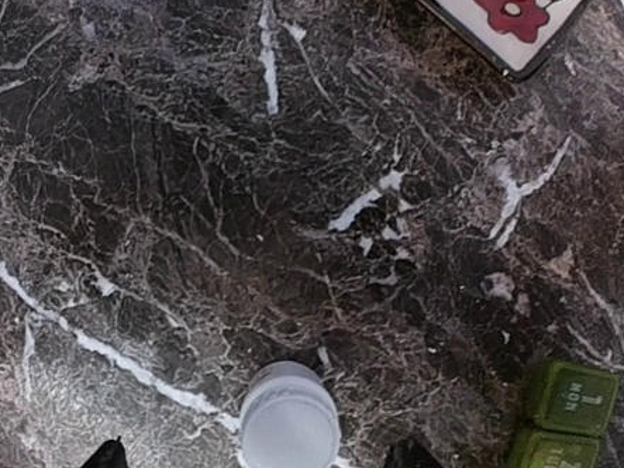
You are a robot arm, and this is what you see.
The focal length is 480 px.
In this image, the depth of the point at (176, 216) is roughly 0.192 meters.
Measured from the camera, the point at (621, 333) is 0.205 meters away.
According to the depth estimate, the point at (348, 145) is 0.202 meters from the camera.
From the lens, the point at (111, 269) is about 0.187 meters away.
